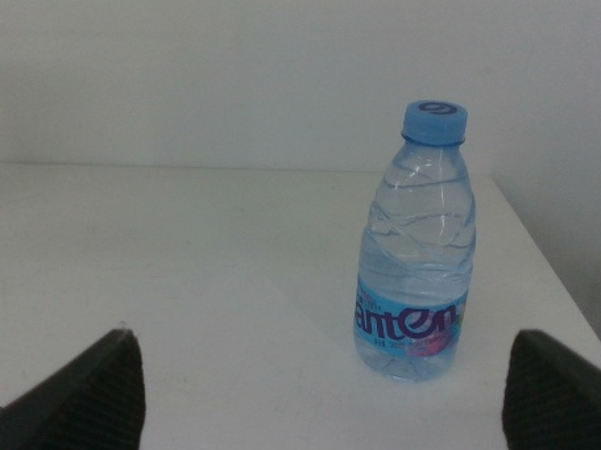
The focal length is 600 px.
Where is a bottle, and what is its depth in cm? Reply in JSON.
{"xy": [418, 237], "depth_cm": 32.5}
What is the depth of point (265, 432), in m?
0.335
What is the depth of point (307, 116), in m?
0.634
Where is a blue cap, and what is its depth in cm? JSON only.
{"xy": [435, 119], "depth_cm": 30.1}
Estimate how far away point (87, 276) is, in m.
0.457
